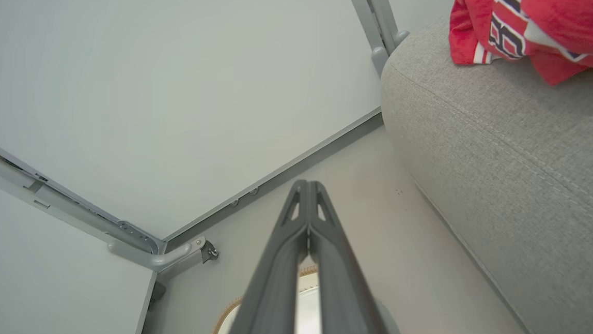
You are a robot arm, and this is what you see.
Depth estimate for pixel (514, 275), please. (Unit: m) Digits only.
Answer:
0.237
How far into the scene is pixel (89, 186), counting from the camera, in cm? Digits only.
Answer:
74.5
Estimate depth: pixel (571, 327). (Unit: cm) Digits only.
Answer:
18.2
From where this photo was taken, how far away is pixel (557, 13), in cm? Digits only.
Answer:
13.4
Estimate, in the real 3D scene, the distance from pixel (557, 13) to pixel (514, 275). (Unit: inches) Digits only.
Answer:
9.0
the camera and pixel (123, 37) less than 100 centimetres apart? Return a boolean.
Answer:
True
